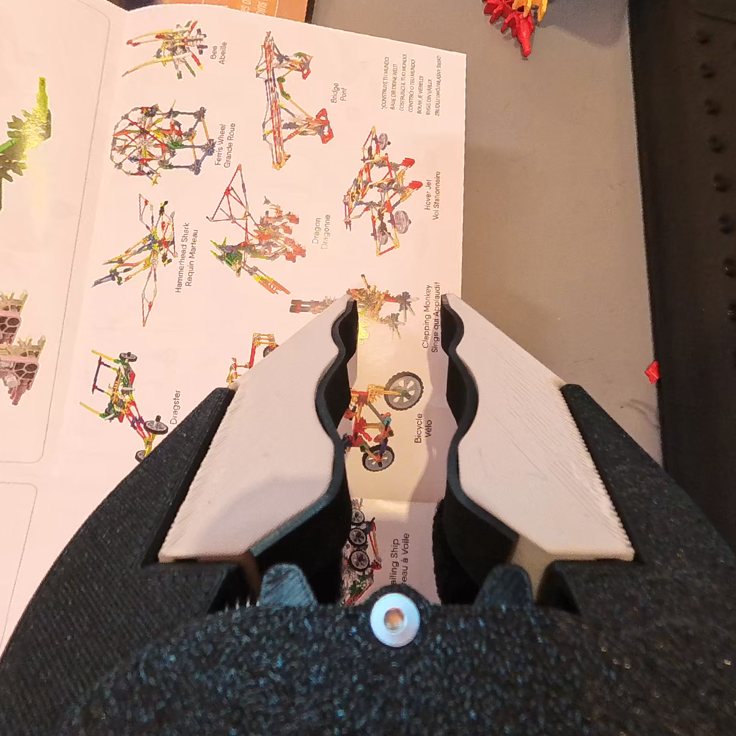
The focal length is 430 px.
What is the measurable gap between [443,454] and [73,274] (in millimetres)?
152

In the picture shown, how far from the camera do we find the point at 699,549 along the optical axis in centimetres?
6.0

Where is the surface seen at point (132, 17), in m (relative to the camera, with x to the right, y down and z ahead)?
(-0.095, -0.144, 0.176)

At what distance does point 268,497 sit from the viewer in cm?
7.3

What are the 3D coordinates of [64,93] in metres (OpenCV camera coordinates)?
(-0.115, -0.106, 0.169)

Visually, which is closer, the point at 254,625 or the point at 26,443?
the point at 254,625

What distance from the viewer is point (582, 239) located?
0.198m

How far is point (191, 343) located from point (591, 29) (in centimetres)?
26.4

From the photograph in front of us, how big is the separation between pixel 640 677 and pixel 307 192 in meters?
0.166

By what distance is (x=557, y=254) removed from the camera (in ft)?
0.642

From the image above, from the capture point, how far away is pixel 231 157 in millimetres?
167

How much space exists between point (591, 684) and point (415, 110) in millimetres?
190

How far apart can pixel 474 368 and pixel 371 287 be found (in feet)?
0.241

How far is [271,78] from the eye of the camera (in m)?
0.171

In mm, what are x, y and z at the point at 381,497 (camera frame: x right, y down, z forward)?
(6, 44, 151)

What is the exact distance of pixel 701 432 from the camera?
171 millimetres

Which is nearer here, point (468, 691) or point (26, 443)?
point (468, 691)

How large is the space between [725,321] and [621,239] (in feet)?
0.195

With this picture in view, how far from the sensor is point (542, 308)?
191 mm

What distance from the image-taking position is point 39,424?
164 mm
